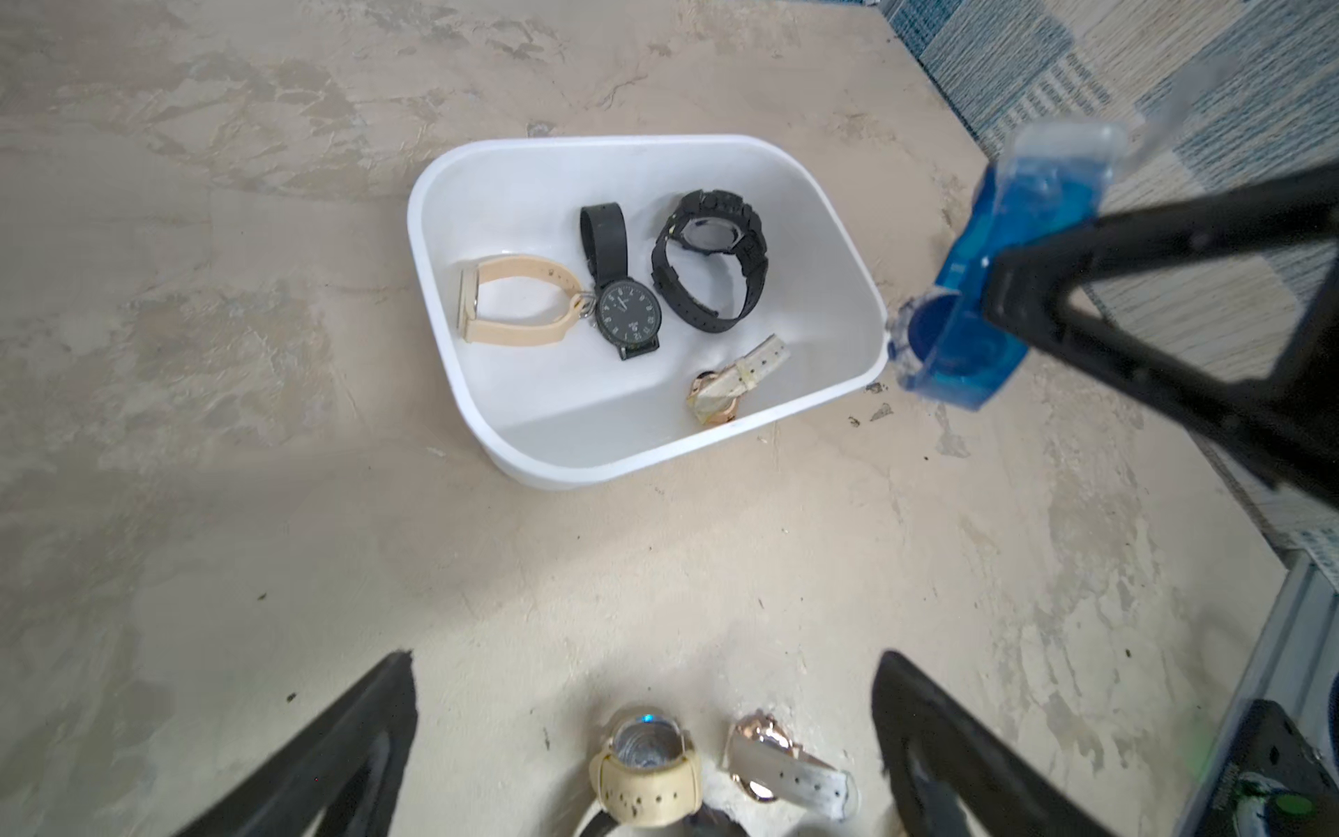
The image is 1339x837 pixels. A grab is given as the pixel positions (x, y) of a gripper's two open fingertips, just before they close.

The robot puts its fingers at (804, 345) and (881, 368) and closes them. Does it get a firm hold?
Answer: Yes

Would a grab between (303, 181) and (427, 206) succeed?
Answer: No

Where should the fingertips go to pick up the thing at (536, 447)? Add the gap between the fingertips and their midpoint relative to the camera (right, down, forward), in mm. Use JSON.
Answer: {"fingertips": [[726, 344], [766, 458]], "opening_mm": 63, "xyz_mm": [53, -4, 252]}

